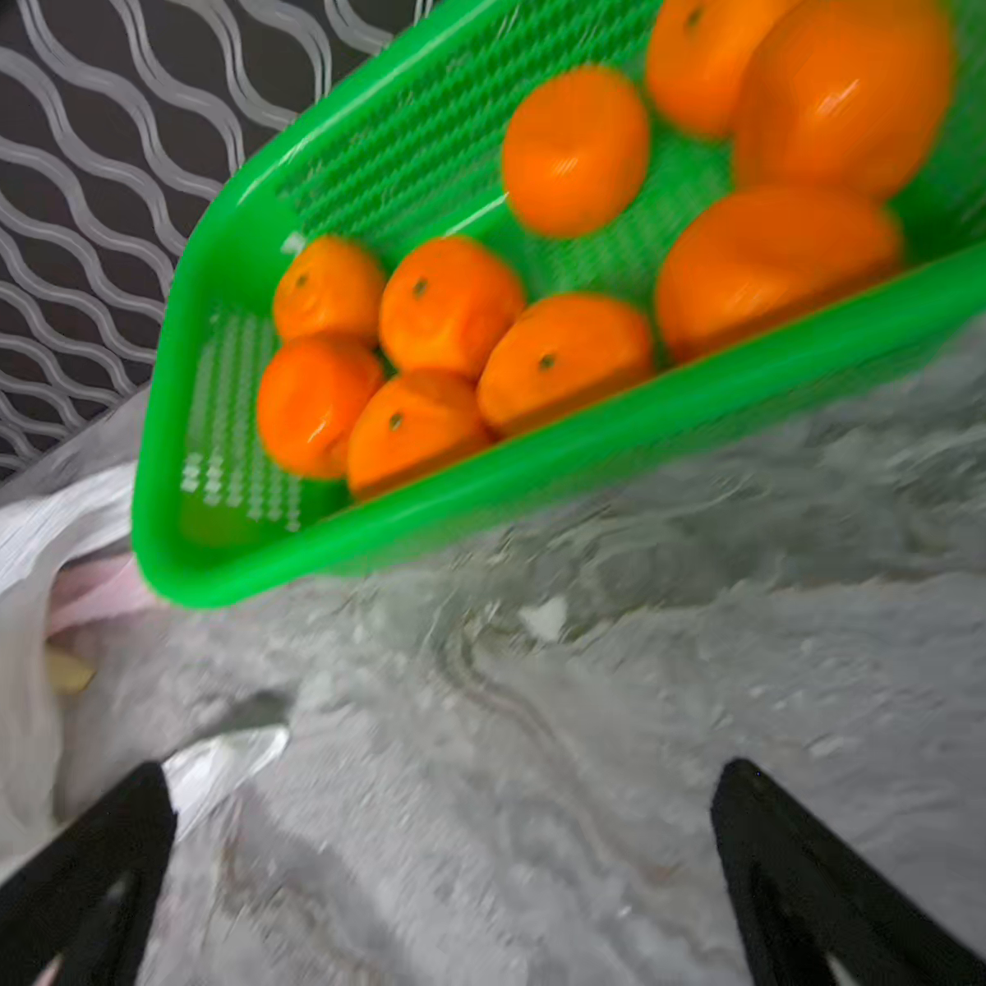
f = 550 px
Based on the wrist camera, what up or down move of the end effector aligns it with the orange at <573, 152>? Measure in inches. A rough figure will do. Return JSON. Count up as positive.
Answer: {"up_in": 4}
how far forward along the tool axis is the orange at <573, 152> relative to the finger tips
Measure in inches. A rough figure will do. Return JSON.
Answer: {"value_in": 10}
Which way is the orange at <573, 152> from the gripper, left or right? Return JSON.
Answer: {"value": "right"}
